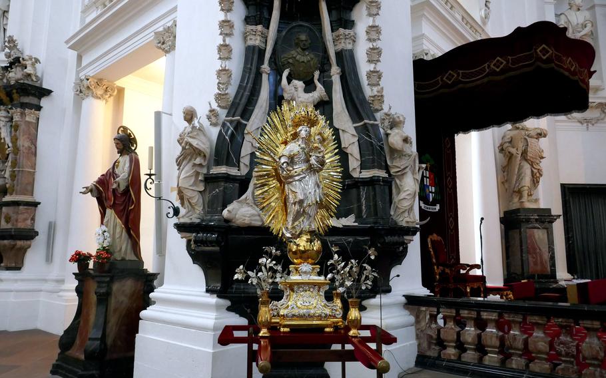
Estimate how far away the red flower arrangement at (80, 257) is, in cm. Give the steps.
Endpoints: (69, 258), (92, 256)
True size ≈ 29.5 cm
Size in pixels = √((92 - 69)² + (258 - 256)²) = 23 px
Focal length ≈ 460 px
Distance = focal length × true size / size in pixels = 460 × 29.5 / 23 = 590.0 cm
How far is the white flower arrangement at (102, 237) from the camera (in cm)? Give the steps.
Endpoints: (101, 224), (104, 249)
True size ≈ 30.6 cm
Size in pixels = √((104 - 101)² + (249 - 224)²) = 25 px
Distance = focal length × true size / size in pixels = 460 × 30.6 / 25 = 563.0 cm
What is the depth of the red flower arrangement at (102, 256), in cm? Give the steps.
Endpoints: (93, 256), (111, 256)
True size ≈ 22.0 cm
Size in pixels = 111 - 93 = 18 px
Distance = focal length × true size / size in pixels = 460 × 22.0 / 18 = 562.2 cm
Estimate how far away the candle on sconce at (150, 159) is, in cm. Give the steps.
Endpoints: (151, 146), (150, 170)
True size ≈ 29.9 cm
Size in pixels = √((151 - 150)² + (170 - 146)²) = 24 px
Distance = focal length × true size / size in pixels = 460 × 29.9 / 24 = 573.1 cm
